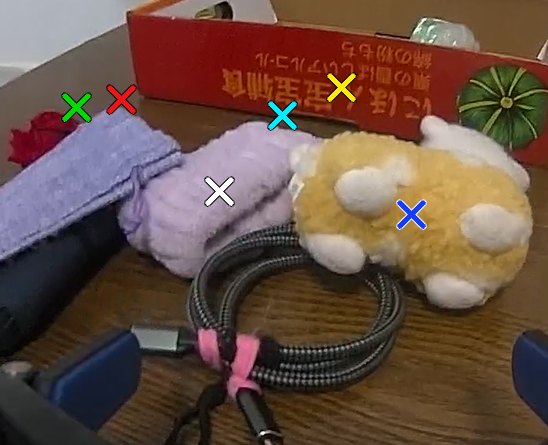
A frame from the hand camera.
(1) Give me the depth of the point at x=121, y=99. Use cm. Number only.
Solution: 45.8
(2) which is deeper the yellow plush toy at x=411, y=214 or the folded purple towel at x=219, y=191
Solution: folded purple towel
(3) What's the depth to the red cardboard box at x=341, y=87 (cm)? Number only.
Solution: 36.8
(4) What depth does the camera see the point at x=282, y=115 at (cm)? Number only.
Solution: 40.7
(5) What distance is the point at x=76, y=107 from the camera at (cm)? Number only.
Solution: 45.0
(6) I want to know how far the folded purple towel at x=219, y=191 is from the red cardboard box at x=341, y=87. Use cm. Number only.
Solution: 15.1
